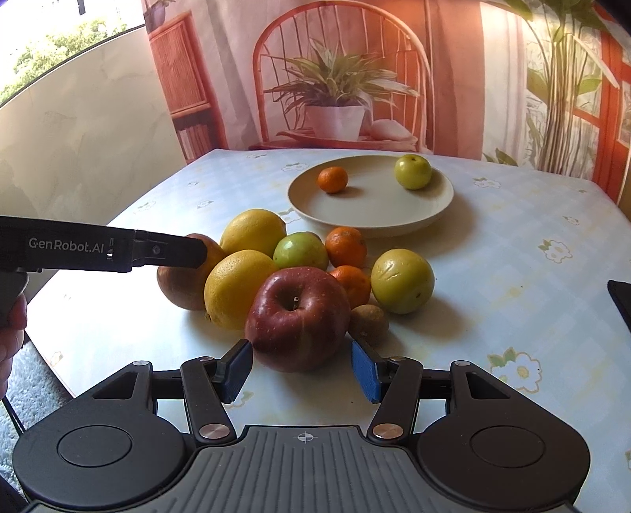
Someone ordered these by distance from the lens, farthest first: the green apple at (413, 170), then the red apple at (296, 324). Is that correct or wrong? correct
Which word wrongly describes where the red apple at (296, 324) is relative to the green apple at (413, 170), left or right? right
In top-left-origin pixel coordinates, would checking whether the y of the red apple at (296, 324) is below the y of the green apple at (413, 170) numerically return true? no
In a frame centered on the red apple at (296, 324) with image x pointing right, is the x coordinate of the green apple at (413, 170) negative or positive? positive
